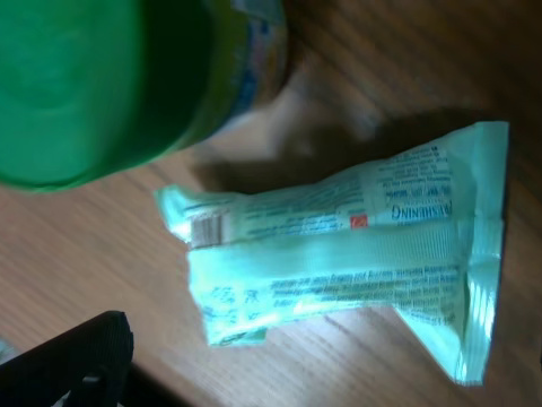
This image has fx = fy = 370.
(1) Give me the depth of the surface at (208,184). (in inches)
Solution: The surface at (208,184) sits about 6.5 inches away.
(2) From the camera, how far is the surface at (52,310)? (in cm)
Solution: About 23.6 centimetres.
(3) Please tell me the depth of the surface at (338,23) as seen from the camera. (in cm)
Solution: 12.4 centimetres or so.
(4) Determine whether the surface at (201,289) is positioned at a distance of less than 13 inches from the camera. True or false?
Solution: true
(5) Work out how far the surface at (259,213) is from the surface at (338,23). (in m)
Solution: Roughly 0.071 metres in a straight line.
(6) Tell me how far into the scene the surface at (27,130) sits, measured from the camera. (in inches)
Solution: It's about 3.0 inches away.
